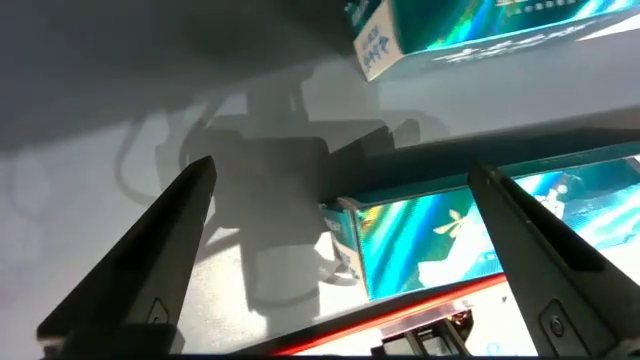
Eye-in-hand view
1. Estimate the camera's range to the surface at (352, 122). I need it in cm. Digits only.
17.2
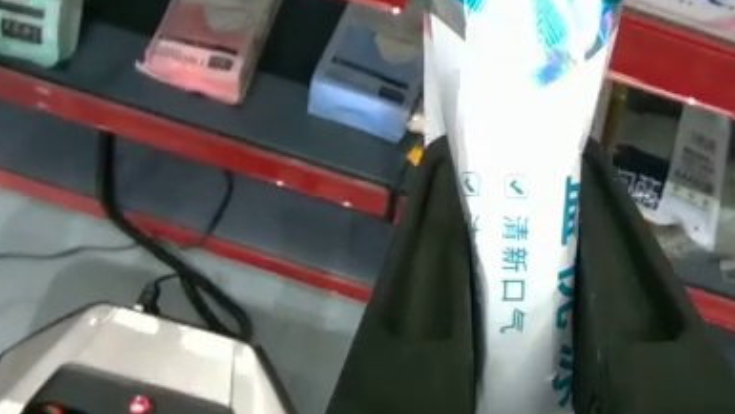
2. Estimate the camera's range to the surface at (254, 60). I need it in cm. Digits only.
76.7
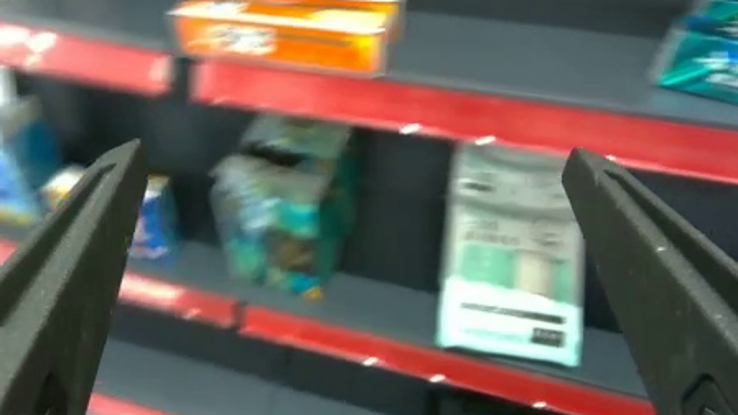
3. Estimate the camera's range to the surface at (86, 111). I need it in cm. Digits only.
91.2
